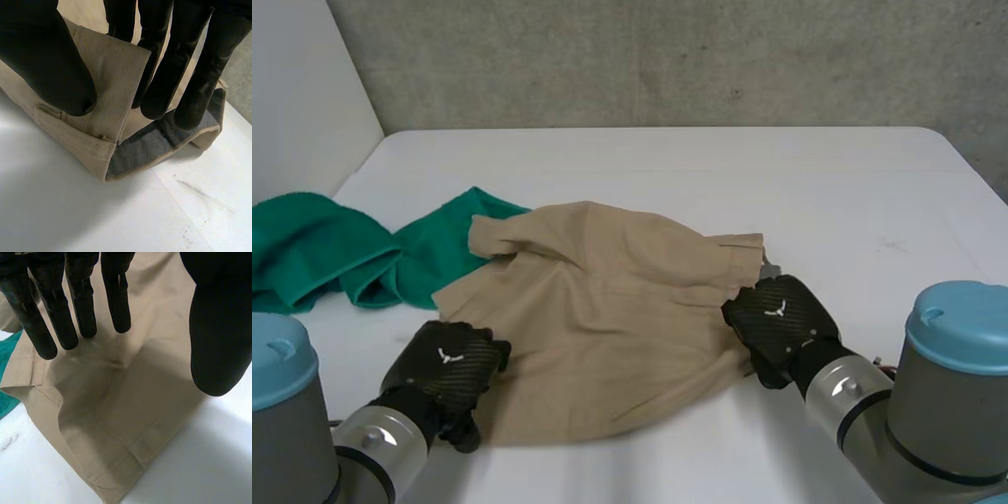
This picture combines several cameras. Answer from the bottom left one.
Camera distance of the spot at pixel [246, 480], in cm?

Approx. 12.8 centimeters

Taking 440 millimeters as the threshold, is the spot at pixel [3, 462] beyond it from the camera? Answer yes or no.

No

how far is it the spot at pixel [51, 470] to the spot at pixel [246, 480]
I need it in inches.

Approx. 5.9 inches

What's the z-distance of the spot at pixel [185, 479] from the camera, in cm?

Approx. 13.7 centimeters

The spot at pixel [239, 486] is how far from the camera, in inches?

Approx. 5.0 inches

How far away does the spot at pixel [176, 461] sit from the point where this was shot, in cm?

Approx. 14.5 centimeters

